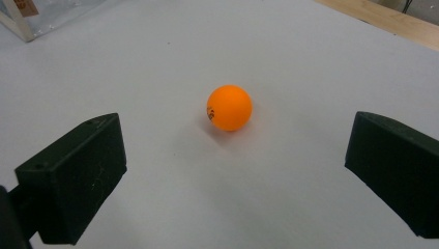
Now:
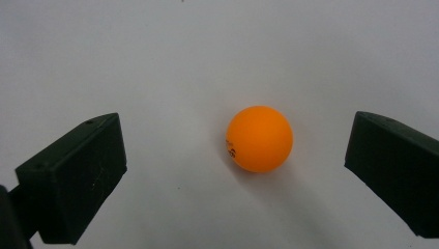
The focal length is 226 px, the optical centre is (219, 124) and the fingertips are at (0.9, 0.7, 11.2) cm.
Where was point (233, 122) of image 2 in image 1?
[211, 96]
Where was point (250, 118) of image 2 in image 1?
[222, 90]
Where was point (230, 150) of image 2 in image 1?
[210, 113]
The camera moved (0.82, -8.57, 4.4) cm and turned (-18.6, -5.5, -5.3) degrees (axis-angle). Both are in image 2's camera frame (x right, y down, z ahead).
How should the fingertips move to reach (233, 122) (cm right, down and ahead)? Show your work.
Match in image 1: (211, 96)
Lens distortion: small
With the camera's turn undone = (211, 96) rotated by (18.6, 5.5, 5.3) degrees = (240, 16)
Parallax in y = 16 - 122 = -106 px
Pixels from centre = 16 - 124 = -108 px
Depth = (focal length * move down - pixels from centre * move ahead) / parallax = (226 * (-8.57) - (-108) * 4.4) / (-106) = (-1936.82 - (-475.2)) / (-106) = -1461.62 / (-106) = 13.8 cm
Right of the camera = (x - centre x) * depth / focal length = (233 - 219) * 13.8 / 226 = 0.9 cm
Down from the camera = (y - centre y) * depth / focal length = (122 - 124) * 13.8 / 226 = -0.1 cm
Offset = (right, down, depth) - fingertips = (0.9, -0.1, 13.8) - (0.9, 0.7, 11.2) = (0.0, -0.8, 2.6) cm
Would the fingertips close on that exact spot? no
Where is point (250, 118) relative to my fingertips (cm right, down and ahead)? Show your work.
Match in image 1: (222, 90)
Lens distortion: small
With the camera's turn undone = (222, 90) rotated by (18.6, 5.5, 5.3) degrees = (253, 9)
Parallax in y = 9 - 118 = -109 px
Pixels from centre = 9 - 124 = -115 px
Depth = (focal length * move down - pixels from centre * move ahead) / parallax = (226 * (-8.57) - (-115) * 4.4) / (-109) = (-1936.82 - (-506)) / (-109) = -1430.82 / (-109) = 13.1 cm
Right of the camera = (x - centre x) * depth / focal length = (250 - 219) * 13.1 / 226 = 1.8 cm
Down from the camera = (y - centre y) * depth / focal length = (118 - 124) * 13.1 / 226 = -0.3 cm
Offset = (right, down, depth) - fingertips = (1.8, -0.3, 13.1) - (0.9, 0.7, 11.2) = (0.9, -1.0, 1.9) cm
Would the fingertips close on that exact spot? no
